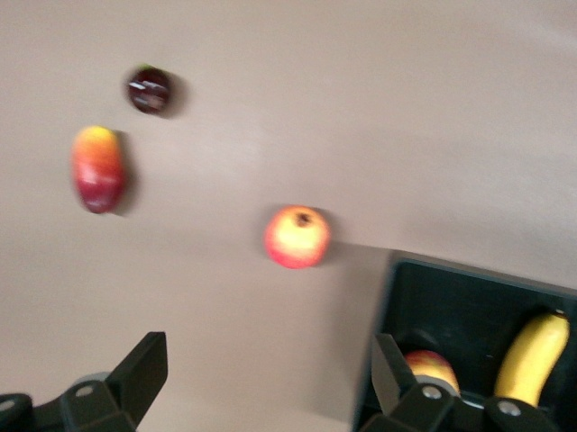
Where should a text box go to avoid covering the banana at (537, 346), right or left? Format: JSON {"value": "left"}
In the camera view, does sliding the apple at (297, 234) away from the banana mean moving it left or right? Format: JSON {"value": "left"}
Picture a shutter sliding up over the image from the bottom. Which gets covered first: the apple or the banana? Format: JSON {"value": "the banana"}
